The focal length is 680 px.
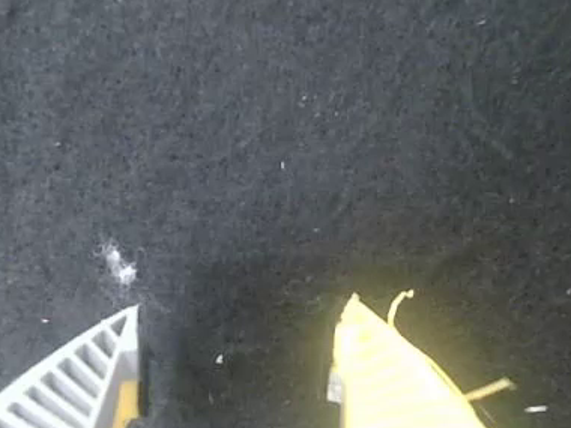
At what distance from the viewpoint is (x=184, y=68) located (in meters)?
0.132

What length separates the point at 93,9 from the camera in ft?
0.427

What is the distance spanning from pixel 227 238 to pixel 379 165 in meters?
0.033

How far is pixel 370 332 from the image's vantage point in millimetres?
118

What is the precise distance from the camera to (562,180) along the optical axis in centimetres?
14.1

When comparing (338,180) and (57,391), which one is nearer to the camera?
(57,391)

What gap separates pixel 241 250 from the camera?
135mm

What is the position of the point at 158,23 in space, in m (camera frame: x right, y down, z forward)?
(-0.025, -0.037, 0.131)

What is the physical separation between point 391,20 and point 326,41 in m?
0.013

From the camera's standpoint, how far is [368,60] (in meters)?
0.136

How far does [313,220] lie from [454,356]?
0.129 feet

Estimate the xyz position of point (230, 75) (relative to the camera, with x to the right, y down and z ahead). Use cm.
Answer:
(-1.1, -2.7, 13.3)

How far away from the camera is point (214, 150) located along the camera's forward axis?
0.134 metres

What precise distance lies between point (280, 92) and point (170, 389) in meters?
0.063

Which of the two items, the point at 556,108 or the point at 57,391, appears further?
the point at 556,108

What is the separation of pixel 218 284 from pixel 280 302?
0.013 m

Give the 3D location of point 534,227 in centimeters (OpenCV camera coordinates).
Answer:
(4.9, 0.3, 14.1)

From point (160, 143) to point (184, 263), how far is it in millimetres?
24

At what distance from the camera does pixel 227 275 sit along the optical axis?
0.442 ft

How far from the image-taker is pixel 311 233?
0.136 metres
